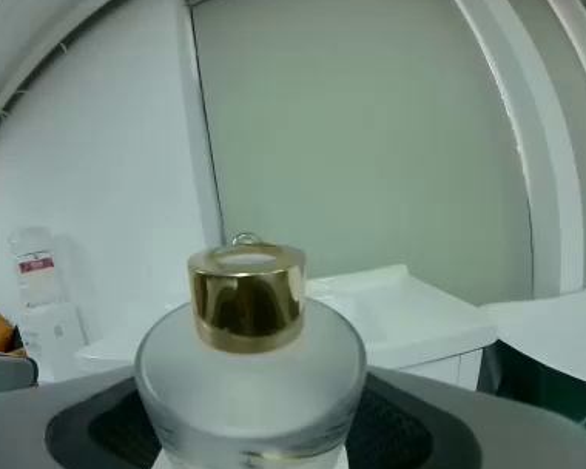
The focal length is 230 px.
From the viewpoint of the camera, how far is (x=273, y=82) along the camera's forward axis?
41.35 inches

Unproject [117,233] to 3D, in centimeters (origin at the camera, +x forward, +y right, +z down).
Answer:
(96.5, -86.7, -1.6)

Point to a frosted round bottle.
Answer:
(253, 389)

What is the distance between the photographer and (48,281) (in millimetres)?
880

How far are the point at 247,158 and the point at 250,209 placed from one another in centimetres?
24.3

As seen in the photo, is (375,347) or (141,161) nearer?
(375,347)

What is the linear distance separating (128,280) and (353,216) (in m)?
1.13

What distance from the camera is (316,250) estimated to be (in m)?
1.05

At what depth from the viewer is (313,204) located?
104.9 cm

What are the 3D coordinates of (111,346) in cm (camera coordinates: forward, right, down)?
(51.8, -53.1, 33.3)

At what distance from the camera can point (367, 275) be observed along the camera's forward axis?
0.89m

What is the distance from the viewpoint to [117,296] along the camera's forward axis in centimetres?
98.9

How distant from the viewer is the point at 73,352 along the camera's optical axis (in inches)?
35.49

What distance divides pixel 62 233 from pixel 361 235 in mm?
1678

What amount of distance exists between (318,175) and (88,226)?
48.64 inches

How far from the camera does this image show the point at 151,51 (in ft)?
2.98

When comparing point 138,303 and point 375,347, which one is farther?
point 138,303
